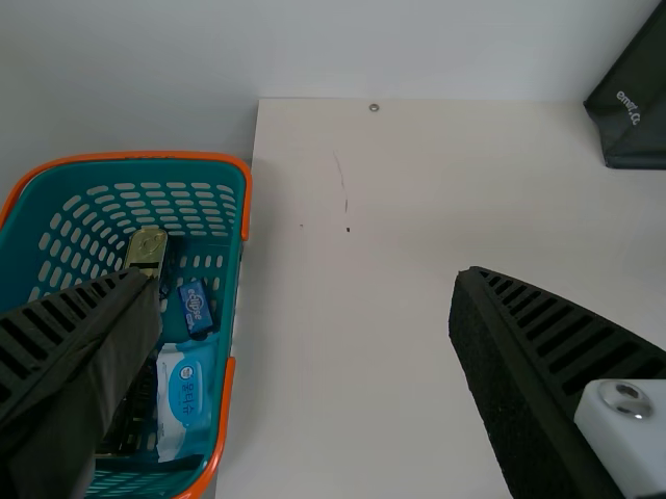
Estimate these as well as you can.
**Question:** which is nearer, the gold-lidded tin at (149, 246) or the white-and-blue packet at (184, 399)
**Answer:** white-and-blue packet

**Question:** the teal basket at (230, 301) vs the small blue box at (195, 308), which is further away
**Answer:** small blue box

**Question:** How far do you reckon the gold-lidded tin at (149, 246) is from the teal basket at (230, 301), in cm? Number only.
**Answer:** 25.1

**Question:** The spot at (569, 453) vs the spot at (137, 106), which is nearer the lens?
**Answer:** spot at (569, 453)

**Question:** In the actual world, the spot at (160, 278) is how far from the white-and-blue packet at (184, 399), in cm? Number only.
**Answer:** 17.5

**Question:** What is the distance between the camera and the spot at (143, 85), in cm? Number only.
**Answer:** 56.7

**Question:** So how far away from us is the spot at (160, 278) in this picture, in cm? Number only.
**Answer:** 57.1

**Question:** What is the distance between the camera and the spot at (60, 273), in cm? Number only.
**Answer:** 49.6

